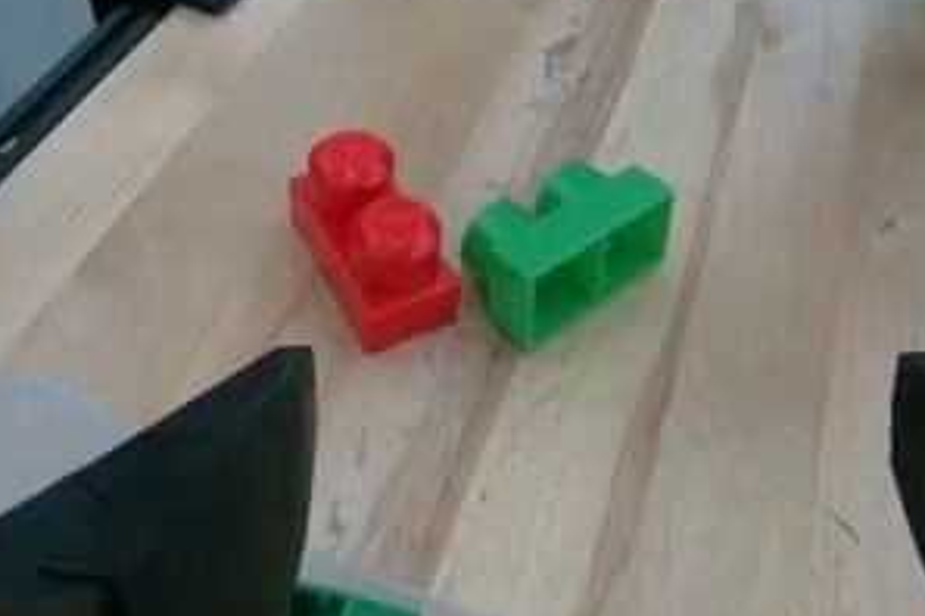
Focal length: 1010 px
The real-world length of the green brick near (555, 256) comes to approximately 2.6 inches.
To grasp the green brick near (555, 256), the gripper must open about 1.7 inches.
